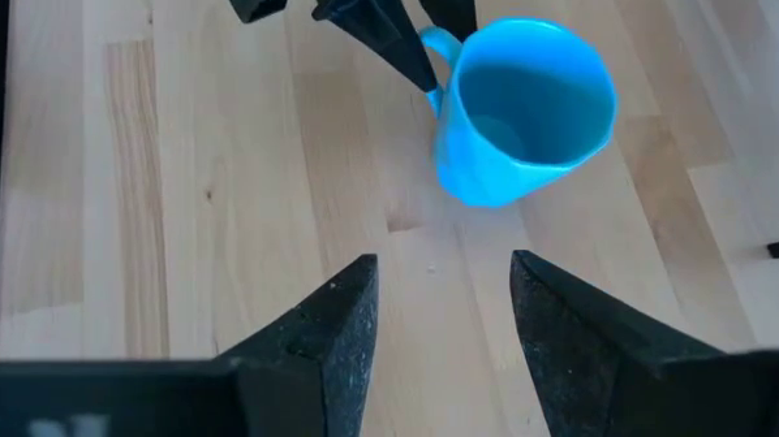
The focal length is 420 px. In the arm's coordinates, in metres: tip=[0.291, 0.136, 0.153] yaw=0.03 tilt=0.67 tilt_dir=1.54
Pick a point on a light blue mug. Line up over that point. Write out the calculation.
Light blue mug: pixel (525, 105)
Where the gripper would land: (407, 315)
Offset right in the image: about 0.069 m
Offset up in the image: about 0.122 m
Image right, in the arm's axes = (cos(yaw), sin(yaw)) = (cos(0.03), sin(0.03)) = (1.000, 0.030)
Image up, in the arm's axes = (-sin(yaw), cos(yaw)) = (-0.030, 1.000)
Move = offset right * image right + offset up * image up = 0.069 * (1.000, 0.030) + 0.122 * (-0.030, 1.000) = (0.065, 0.124) m
Target = tip + move = (0.291, 0.136) + (0.065, 0.124) = (0.356, 0.260) m
Distance to move = sqrt(0.065^2 + 0.124^2) = 0.140 m
Lined up to begin with (within 0.02 m)? 0.140 >= 0.02, so no
